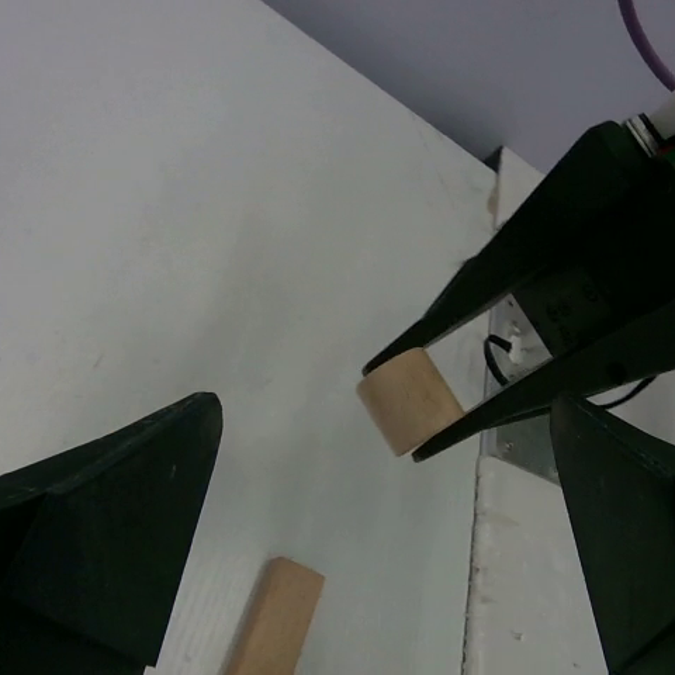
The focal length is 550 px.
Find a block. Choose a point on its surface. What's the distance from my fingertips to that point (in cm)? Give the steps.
Where the fingertips would meet: pixel (379, 432), depth: about 14.8 cm
Block: pixel (408, 401), depth: about 20.4 cm
Ahead = object depth - fingertip depth = 20.4 - 14.8 = 5.6 cm
Right of the fingertips: about 0.8 cm
Down from the fingertips: about -0.2 cm
Distance = sqrt(ahead^2 + right^2 + down^2) = sqrt(5.6^2 + 0.8^2 + (-0.2)^2) = 5.7 cm
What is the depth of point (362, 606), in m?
0.33
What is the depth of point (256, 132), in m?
0.45
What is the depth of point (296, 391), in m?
0.37
